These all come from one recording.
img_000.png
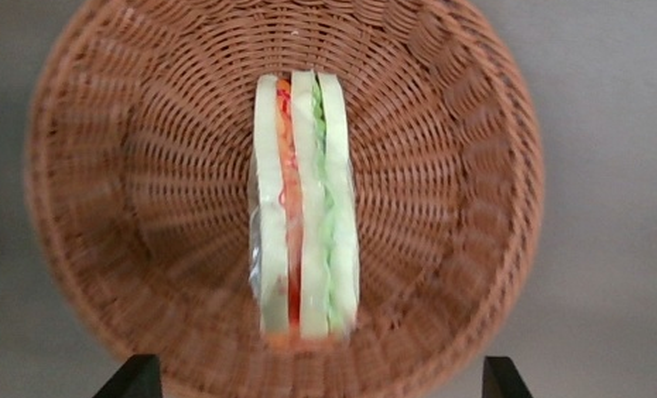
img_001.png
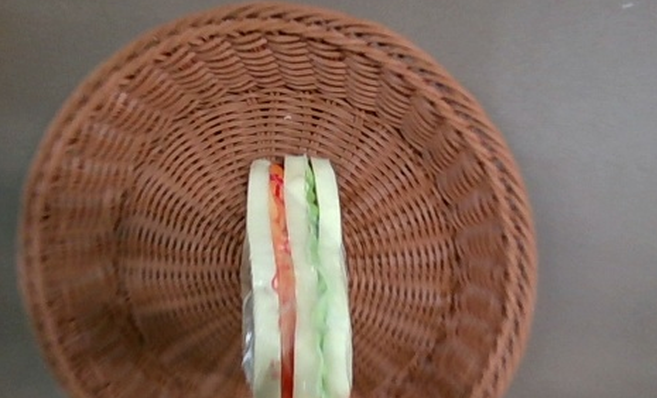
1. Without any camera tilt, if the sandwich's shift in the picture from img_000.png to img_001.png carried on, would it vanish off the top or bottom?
Bottom
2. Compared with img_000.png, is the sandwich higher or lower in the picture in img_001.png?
Lower
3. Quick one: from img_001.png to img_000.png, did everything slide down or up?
Up
